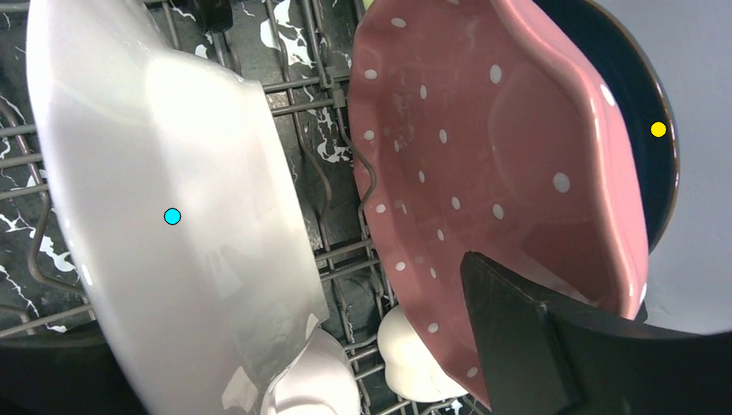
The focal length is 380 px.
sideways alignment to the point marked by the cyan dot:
Left: 4.3 centimetres
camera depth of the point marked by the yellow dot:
14.2 centimetres
